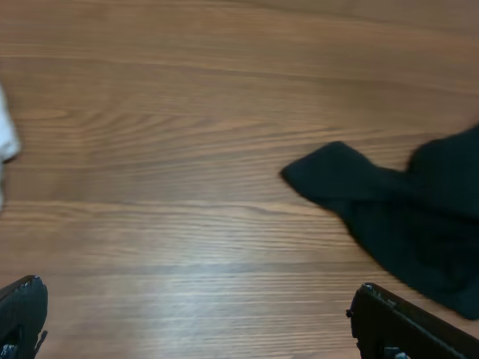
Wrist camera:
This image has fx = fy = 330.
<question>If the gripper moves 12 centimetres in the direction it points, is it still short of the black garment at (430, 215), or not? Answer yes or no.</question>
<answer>Yes.</answer>
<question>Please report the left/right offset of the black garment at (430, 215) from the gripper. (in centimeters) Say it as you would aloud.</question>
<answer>Right by twenty-nine centimetres.</answer>
